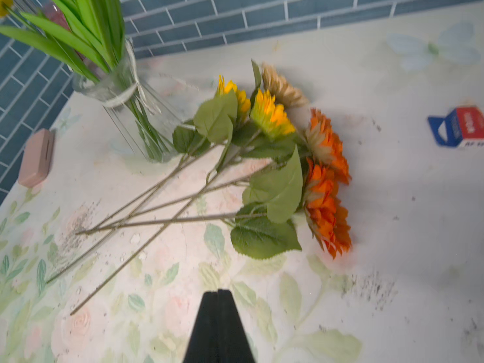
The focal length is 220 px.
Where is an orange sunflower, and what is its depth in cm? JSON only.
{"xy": [325, 145], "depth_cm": 25.8}
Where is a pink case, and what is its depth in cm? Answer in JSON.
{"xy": [37, 152], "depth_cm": 57.8}
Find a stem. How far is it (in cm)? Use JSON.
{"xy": [236, 216], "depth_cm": 32.2}
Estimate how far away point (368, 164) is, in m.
0.303
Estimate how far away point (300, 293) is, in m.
0.264
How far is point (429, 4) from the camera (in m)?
0.378
